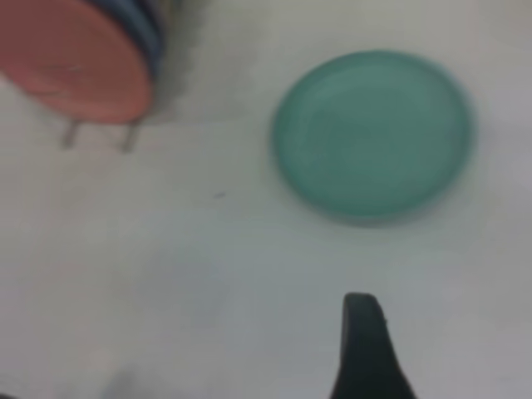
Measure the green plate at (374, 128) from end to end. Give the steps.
True size ≈ 19.2 cm
Edge pixels: (279, 164), (466, 104)
Size in pixels = √((466 − 279)² + (164 − 104)²) = 196 px
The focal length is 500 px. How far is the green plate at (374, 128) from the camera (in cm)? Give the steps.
Distance = focal length × true size ÷ size in pixels = 500 × 19.2 ÷ 196 = 49.0 cm
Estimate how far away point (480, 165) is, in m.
0.48
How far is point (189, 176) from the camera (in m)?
0.56
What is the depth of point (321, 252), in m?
0.48
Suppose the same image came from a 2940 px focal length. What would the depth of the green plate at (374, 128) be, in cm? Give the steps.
Distance = focal length × true size ÷ size in pixels = 2940 × 19.2 ÷ 196 = 288.0 cm
